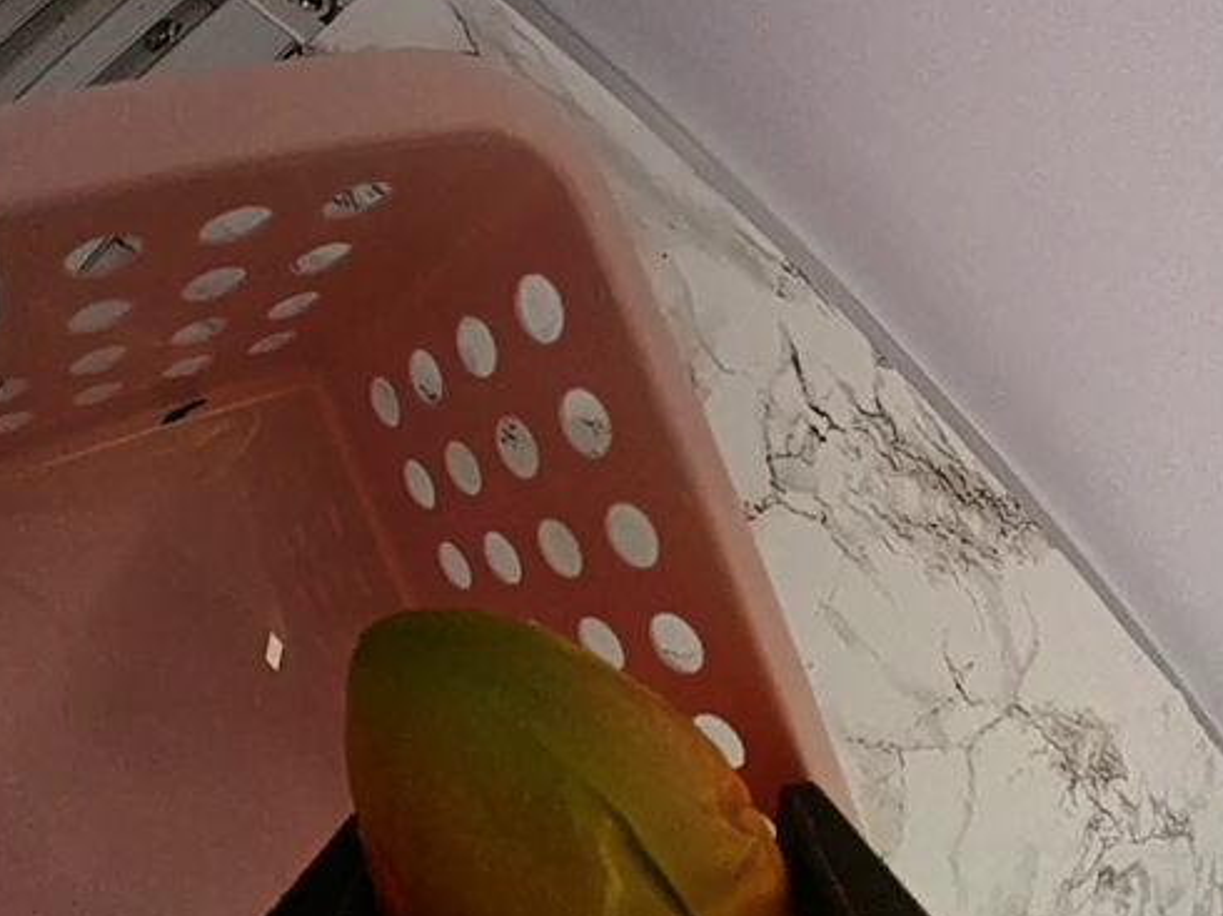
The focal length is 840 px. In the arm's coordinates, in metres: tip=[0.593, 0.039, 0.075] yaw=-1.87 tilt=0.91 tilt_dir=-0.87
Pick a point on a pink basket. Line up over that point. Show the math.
Pink basket: pixel (325, 365)
Where the gripper would land: (595, 826)
Gap right in the image: about -0.019 m
Gap up in the image: about 0.072 m
Image right, in the arm's axes = (cos(yaw), sin(yaw)) = (cos(-1.87), sin(-1.87)) = (-0.295, -0.956)
Image up, in the arm's axes = (-sin(yaw), cos(yaw)) = (0.956, -0.295)
Move = gap right * image right + gap up * image up = -0.019 * (-0.295, -0.956) + 0.072 * (0.956, -0.295) = (0.074, -0.003) m
Target = tip + move = (0.593, 0.039) + (0.074, -0.003) = (0.667, 0.036) m
Length of the move = sqrt(0.074^2 + (-0.003)^2) = 0.074 m
Lined up before moving (within 0.02 m)? 0.074 >= 0.02, so no
